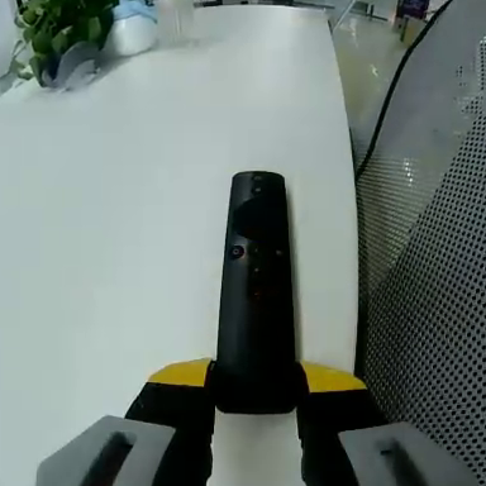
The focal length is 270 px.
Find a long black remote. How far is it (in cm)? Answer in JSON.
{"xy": [253, 375], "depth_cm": 10.3}
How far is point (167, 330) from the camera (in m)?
0.133
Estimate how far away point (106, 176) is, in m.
0.209
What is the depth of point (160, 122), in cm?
25.9
